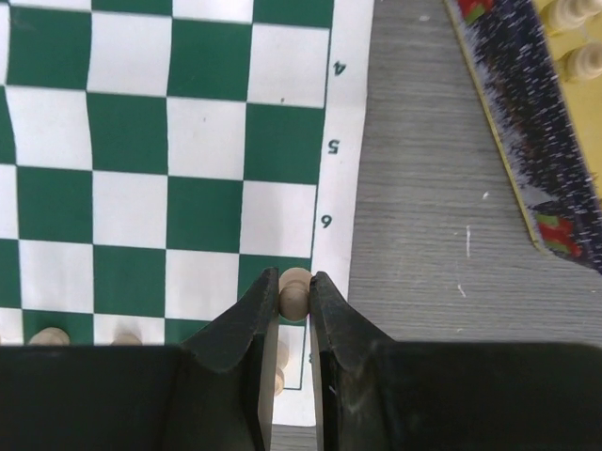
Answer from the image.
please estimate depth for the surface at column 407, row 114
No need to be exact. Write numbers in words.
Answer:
One hundred ninety-eight millimetres.
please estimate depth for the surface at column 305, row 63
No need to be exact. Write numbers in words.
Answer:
One hundred ninety-one millimetres.
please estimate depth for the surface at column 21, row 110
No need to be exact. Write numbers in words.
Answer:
One hundred ninety-two millimetres.
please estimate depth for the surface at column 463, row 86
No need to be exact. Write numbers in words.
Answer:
One hundred ninety-seven millimetres.
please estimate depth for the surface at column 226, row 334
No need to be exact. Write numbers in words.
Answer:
Eighty-six millimetres.
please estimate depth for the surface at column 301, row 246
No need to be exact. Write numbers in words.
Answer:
Two hundred six millimetres.
